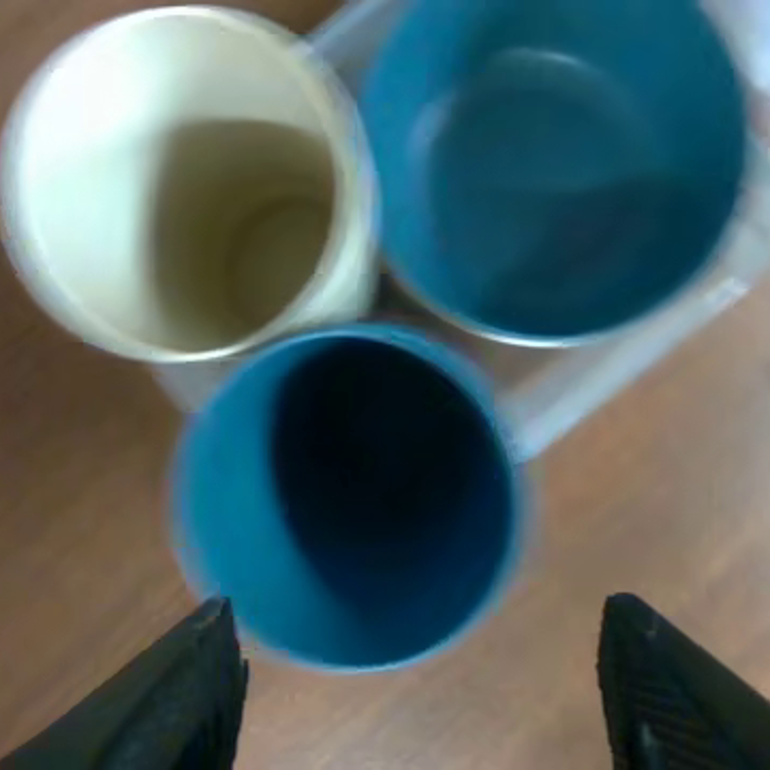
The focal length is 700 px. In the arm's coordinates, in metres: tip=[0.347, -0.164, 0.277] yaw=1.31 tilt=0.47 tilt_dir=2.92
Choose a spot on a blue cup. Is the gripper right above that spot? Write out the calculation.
Blue cup: pixel (557, 116)
Spot straight below the gripper: (436, 454)
Offset right in the image ≈ 0.060 m
Offset up in the image ≈ 0.172 m
Image right, in the arm's axes = (cos(yaw), sin(yaw)) = (cos(1.31), sin(1.31)) = (0.258, 0.966)
Image up, in the arm's axes = (-sin(yaw), cos(yaw)) = (-0.966, 0.258)
Move = offset right * image right + offset up * image up = 0.060 * (0.258, 0.966) + 0.172 * (-0.966, 0.258) = (-0.151, 0.102) m
New position = tip + move = (0.347, -0.164) + (-0.151, 0.102) = (0.196, -0.062) m
Distance to move = sqrt((-0.151)^2 + 0.102^2) = 0.182 m
Lined up (within 0.02 m)? 0.182 >= 0.02, so no
